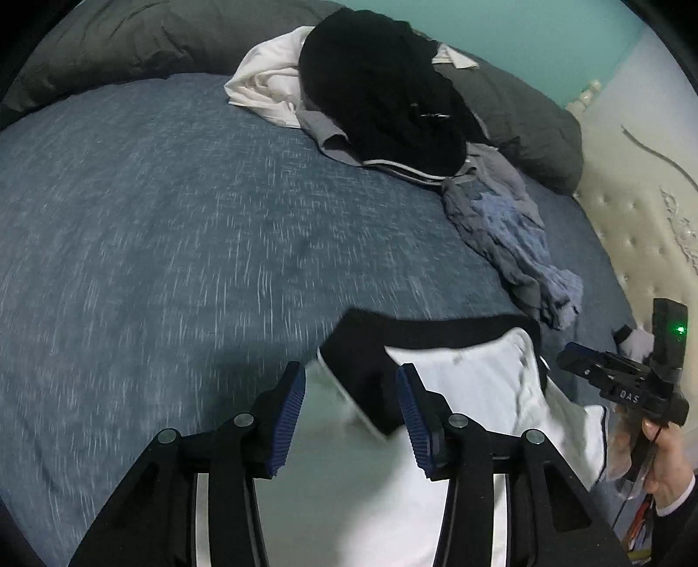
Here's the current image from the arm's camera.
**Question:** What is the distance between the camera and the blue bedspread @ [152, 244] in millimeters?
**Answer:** Approximately 171 mm.

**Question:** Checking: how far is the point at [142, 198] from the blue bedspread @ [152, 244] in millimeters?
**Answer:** Approximately 62 mm.

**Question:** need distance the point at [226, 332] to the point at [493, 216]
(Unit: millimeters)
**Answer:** Approximately 393 mm.

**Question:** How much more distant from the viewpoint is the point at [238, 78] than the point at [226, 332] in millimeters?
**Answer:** Approximately 99 mm.

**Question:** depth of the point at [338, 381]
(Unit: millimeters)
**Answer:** Approximately 169 mm.

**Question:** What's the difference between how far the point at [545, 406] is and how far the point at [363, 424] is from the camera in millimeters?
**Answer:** Approximately 72 mm.

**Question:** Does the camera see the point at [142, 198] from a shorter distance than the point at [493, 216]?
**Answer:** Yes.

